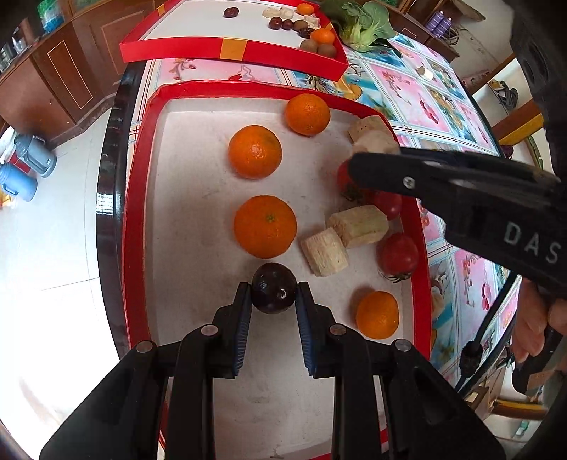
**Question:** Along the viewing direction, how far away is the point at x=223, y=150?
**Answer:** 15.0 centimeters from the camera.

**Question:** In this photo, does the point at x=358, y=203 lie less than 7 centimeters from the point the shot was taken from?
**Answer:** no

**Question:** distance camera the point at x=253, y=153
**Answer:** The point at x=253, y=153 sits about 12.2 centimeters away.

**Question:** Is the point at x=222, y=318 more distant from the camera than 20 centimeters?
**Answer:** no

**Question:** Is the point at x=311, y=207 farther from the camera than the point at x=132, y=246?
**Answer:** yes

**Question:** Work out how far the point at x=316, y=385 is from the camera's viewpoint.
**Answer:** I'd say 12.8 centimeters.

